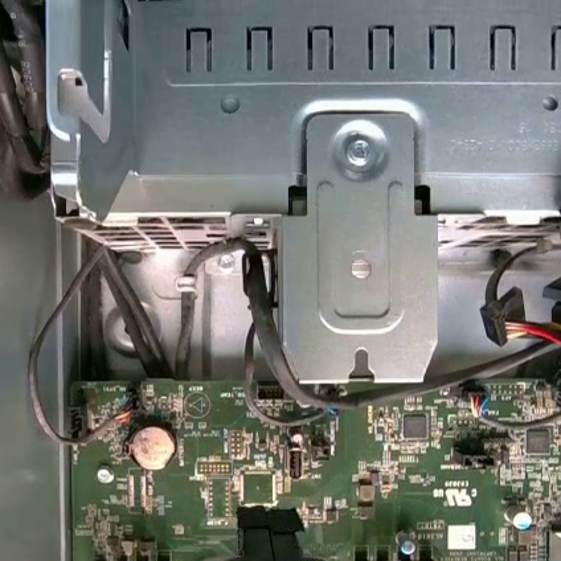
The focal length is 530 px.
I need the width of the metal drive bracket at pixel 360,257.
a. 0.9 inches b. 1.3 inches c. 1.9 inches

c

The metal drive bracket at pixel 360,257, length end to end?
a. 3.2 inches b. 6.3 inches

a

What is the distance between the camera and the metal drive bracket at pixel 360,257?
a. 11.5 inches b. 6.4 inches

b

